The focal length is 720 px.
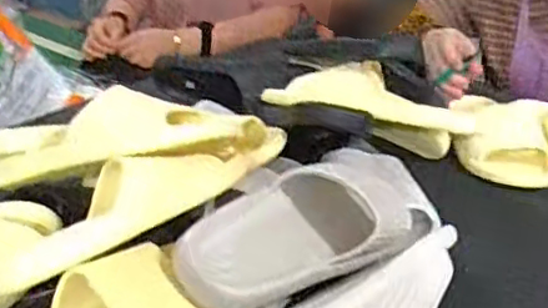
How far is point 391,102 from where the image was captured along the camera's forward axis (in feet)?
2.855

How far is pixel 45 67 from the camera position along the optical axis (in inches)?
43.95

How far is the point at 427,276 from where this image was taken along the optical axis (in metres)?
0.569

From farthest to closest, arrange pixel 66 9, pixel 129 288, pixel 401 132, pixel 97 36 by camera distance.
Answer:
pixel 66 9 > pixel 97 36 > pixel 401 132 > pixel 129 288

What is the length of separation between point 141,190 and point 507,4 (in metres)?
0.905

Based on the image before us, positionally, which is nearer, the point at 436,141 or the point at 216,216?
the point at 216,216

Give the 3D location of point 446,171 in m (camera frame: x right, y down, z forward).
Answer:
(0.211, 0.021, 0.875)

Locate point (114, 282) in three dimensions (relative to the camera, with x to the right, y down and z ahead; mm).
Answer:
(-121, 97, 541)

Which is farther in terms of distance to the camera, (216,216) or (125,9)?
(125,9)

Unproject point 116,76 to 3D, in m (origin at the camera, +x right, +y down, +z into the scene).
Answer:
(-0.315, -0.155, 1.435)

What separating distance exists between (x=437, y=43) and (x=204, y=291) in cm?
57.5

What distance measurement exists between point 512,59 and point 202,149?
741mm

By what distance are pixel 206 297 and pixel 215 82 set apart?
1.627 ft

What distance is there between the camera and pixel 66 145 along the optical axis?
0.670 metres

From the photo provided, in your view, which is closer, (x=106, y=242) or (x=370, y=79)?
(x=106, y=242)

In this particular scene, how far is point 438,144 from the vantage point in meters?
0.878

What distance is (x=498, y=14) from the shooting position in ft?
4.136

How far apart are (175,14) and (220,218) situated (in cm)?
110.0

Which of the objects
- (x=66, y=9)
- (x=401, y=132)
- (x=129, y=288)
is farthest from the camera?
(x=66, y=9)

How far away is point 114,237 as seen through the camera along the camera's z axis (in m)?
0.570

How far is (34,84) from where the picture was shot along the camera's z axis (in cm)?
110.5

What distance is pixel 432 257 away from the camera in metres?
0.581

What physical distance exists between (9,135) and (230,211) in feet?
0.792
